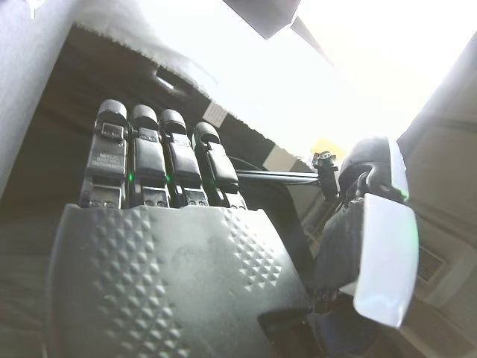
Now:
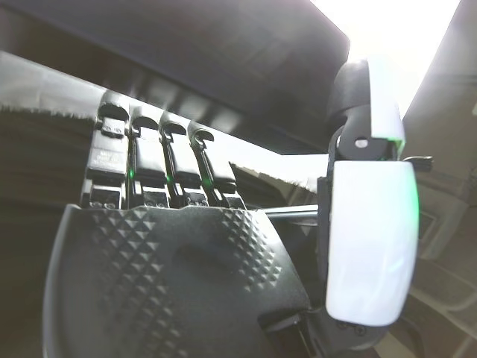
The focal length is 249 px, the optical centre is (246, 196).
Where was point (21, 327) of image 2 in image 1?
[43, 208]
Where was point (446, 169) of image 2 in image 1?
[460, 213]
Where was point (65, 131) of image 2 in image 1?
[117, 88]
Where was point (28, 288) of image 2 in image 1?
[57, 183]
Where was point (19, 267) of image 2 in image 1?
[55, 166]
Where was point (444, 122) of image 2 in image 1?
[463, 166]
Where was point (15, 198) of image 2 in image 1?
[66, 119]
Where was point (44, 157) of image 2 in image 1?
[95, 100]
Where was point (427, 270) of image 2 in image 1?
[430, 317]
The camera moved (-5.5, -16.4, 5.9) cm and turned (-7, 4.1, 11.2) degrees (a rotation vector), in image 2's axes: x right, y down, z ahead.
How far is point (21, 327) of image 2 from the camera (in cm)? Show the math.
Match in image 1: (43, 208)
Lens distortion: too large to triangulate
Estimated depth ≈ 37.8 cm
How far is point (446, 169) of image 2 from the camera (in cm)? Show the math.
Match in image 1: (460, 213)
Lens distortion: too large to triangulate
Estimated depth ≈ 151.9 cm
